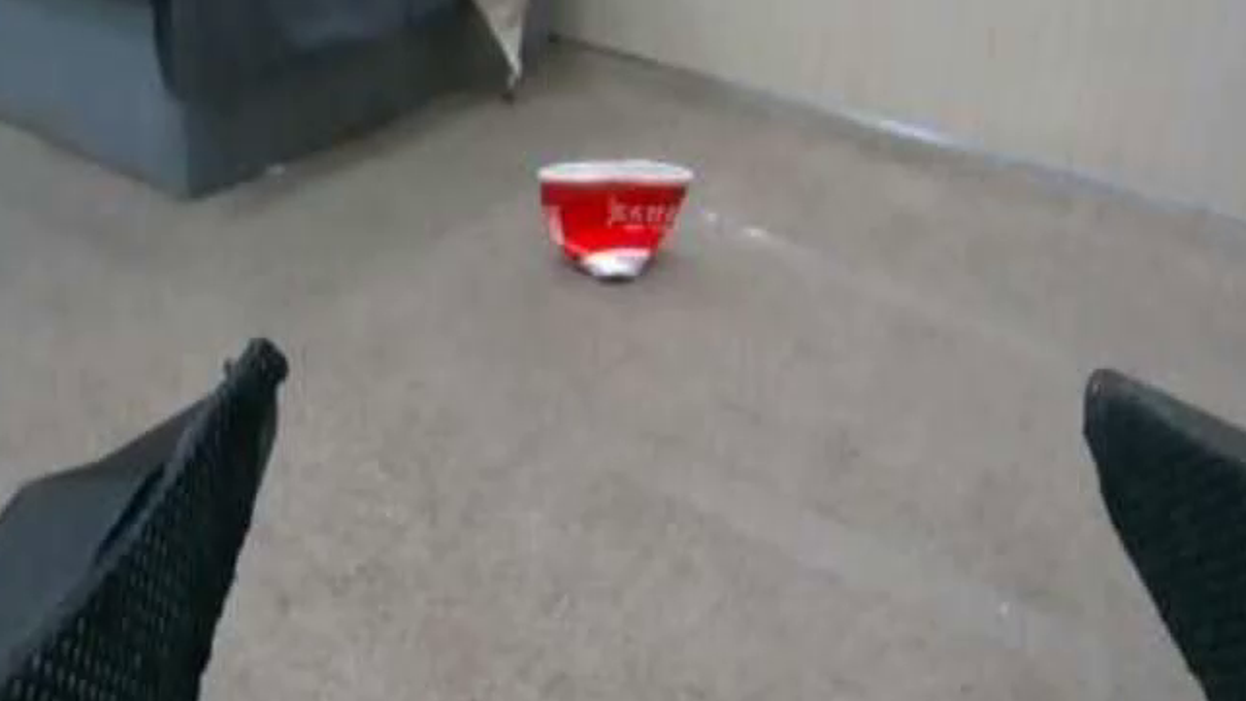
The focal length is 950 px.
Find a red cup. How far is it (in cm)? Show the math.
Location: (608, 208)
Opposite edges: (548, 219), (674, 219)
Span in the image = 674 − 548 = 126 px
Real span ≈ 12.7 cm
Depth = focal length × real span / span in the image = 950 × 12.7 / 126 = 95.8 cm
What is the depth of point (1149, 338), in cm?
94.2
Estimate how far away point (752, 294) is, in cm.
96.4
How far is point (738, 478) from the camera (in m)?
0.73
